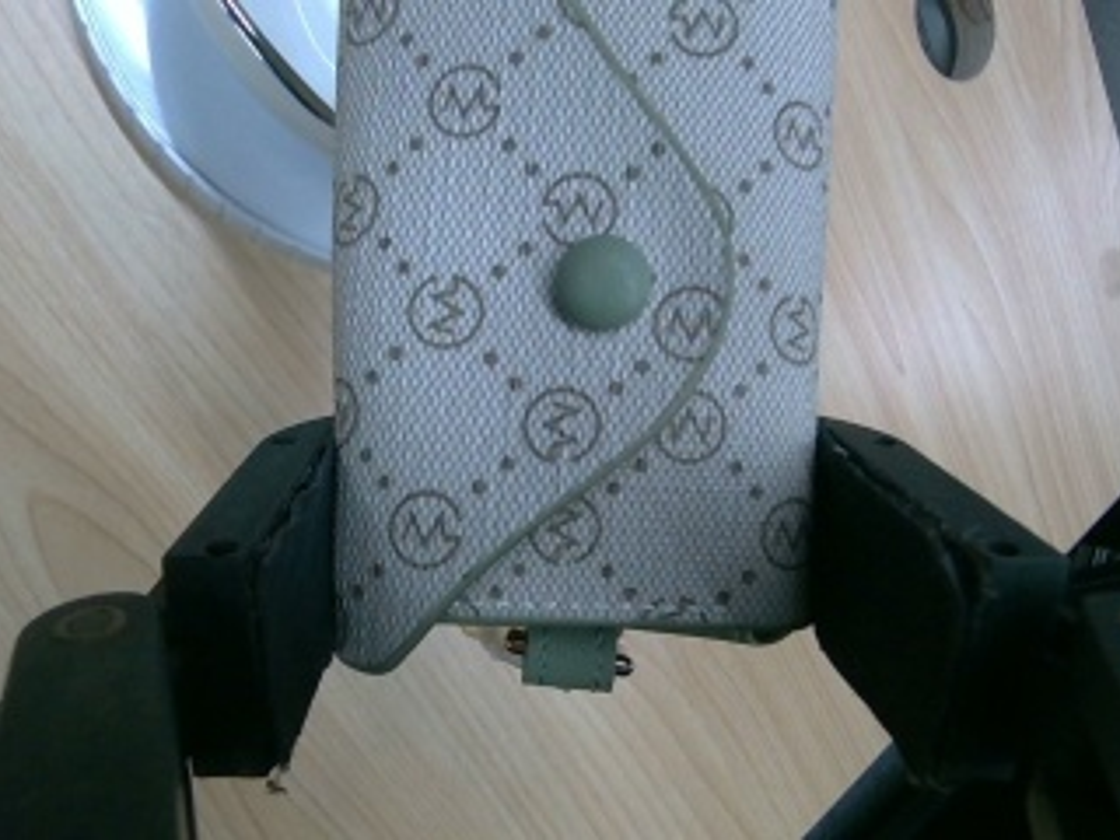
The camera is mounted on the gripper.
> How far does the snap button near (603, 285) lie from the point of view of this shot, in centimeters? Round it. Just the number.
8
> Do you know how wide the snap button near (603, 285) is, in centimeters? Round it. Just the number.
1
